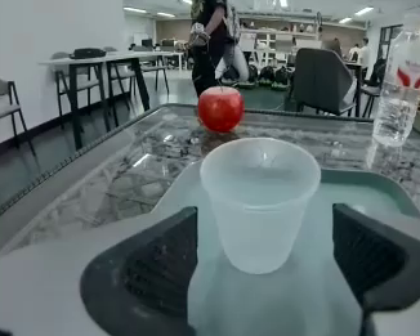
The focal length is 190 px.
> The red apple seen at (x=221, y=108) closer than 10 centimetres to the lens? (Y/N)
N
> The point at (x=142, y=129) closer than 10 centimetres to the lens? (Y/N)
N
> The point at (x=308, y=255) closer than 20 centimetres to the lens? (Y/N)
Y
